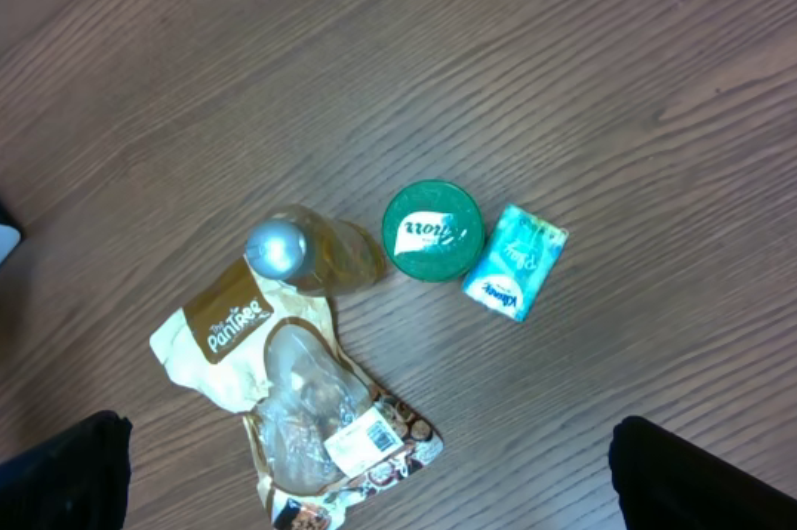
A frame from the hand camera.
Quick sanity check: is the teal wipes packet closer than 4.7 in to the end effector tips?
nope

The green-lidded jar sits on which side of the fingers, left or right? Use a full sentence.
Relative to the end effector, the green-lidded jar falls on the right.

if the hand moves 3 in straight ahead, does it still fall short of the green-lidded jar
yep

